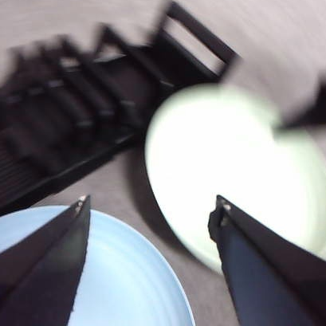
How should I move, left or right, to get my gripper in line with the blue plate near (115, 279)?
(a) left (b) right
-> (a) left
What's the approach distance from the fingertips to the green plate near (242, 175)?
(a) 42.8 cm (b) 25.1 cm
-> (b) 25.1 cm
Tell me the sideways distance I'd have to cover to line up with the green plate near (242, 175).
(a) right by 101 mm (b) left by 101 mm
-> (a) right by 101 mm
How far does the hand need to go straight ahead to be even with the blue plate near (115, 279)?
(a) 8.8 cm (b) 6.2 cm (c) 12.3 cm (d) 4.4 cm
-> (c) 12.3 cm
